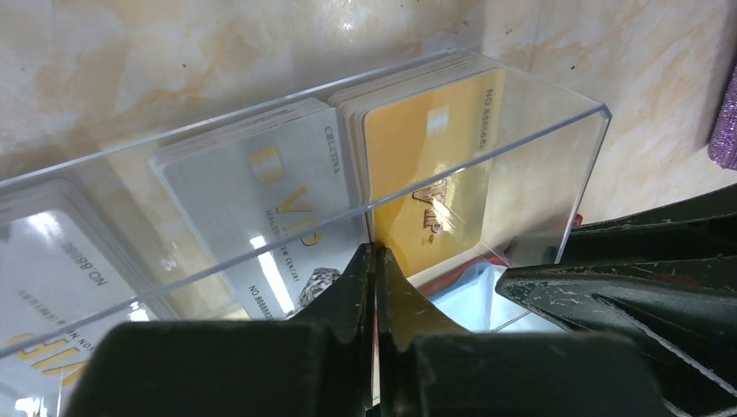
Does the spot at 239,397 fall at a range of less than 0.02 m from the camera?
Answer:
No.
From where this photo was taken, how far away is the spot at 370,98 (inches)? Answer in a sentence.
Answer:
The distance from the camera to the spot at 370,98 is 4.6 in.
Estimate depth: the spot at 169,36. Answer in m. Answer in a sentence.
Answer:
The range from the camera to the spot at 169,36 is 0.101 m.
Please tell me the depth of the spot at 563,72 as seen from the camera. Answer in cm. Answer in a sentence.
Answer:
Measured from the camera, the spot at 563,72 is 17.4 cm away.
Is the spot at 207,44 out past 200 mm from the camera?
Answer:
No.
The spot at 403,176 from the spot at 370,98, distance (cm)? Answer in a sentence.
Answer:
Between the spot at 403,176 and the spot at 370,98, the distance is 2.9 cm.
